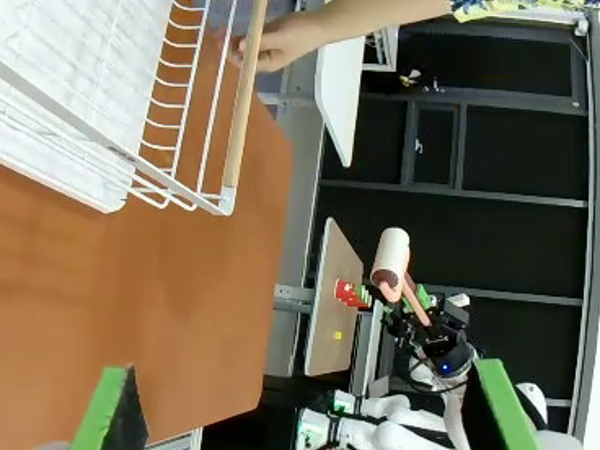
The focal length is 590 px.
Query: Depth check: which is nearer the camera, the surface at x=201, y=33 or the surface at x=331, y=294? Use a full sentence.
Result: Looking at the surface at x=201, y=33 and the surface at x=331, y=294, what sits nearer the lens is the surface at x=201, y=33.
Query: How far from the surface at x=17, y=43 is the surface at x=436, y=101? [inches] Use a full sentence.
Result: The vector from the surface at x=436, y=101 to the surface at x=17, y=43 has a length of 153.2 inches.
Query: how far away is the surface at x=168, y=61 from the camera in this shot
[inches] Use a full sentence.
Result: Relative to the camera, the surface at x=168, y=61 sits at a depth of 27.7 inches.
Query: Depth estimate for the surface at x=436, y=101, please. [inches] Use a full sentence.
Result: Looking through the camera, the surface at x=436, y=101 is about 159.8 inches away.
Query: Less than 44 inches between the lens and the surface at x=100, y=170? Return a boolean.
Result: true
Query: Guess how far the surface at x=46, y=183 is from the lens. [inches] Use a full sentence.
Result: The distance from the camera to the surface at x=46, y=183 comes out to 19.2 inches.
Query: Can you tell how far the surface at x=17, y=43 is from the camera? [inches] Use a full sentence.
Result: The range from the camera to the surface at x=17, y=43 is 16.8 inches.
